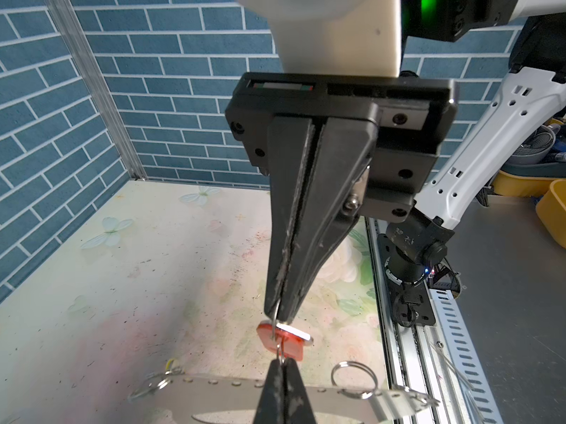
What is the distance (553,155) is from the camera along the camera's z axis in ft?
1.907

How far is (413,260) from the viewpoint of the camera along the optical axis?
0.380 meters

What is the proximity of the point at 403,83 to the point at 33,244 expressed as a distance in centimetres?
74.7

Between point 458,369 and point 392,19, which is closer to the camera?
point 392,19

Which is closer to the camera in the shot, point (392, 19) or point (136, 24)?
point (392, 19)

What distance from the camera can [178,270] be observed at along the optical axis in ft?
1.623

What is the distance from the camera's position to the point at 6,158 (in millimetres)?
476

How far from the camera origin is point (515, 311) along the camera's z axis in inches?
16.35

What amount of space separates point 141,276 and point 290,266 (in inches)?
19.90

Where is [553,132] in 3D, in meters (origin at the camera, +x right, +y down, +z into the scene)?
(0.595, -0.163, 0.546)

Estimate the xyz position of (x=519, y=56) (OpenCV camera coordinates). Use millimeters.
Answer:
(281, -172, 302)

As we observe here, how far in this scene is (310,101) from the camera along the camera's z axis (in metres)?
0.102

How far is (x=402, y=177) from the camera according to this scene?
11.3 cm

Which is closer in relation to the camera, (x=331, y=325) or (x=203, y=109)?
(x=331, y=325)

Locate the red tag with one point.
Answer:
(290, 343)

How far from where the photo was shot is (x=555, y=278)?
46.4cm

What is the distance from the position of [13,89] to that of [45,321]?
431 millimetres

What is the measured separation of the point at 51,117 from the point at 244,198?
46.7 centimetres
